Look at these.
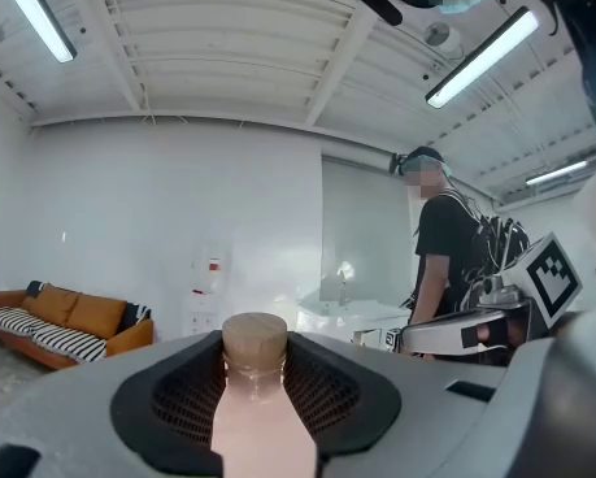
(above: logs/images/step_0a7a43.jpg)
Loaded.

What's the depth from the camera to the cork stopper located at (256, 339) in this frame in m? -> 0.09
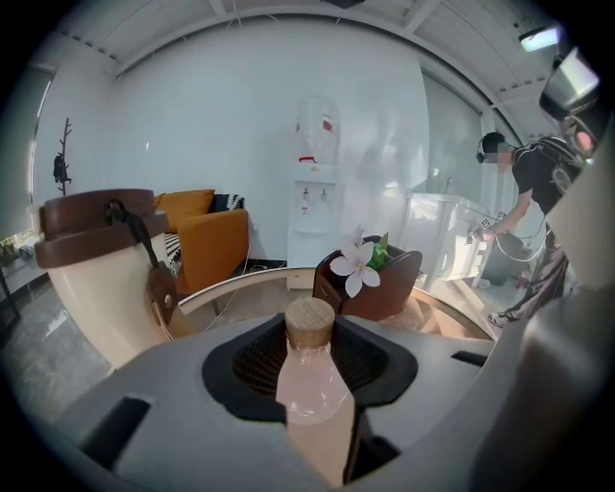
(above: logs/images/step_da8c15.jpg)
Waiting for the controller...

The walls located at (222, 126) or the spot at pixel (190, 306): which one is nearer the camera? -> spot at pixel (190, 306)
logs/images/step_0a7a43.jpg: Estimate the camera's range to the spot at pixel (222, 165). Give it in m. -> 1.86
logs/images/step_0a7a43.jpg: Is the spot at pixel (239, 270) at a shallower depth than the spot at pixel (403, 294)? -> Yes.
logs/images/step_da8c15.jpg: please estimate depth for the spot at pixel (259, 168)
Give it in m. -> 1.03
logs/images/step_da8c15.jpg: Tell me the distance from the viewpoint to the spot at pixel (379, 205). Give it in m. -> 1.17
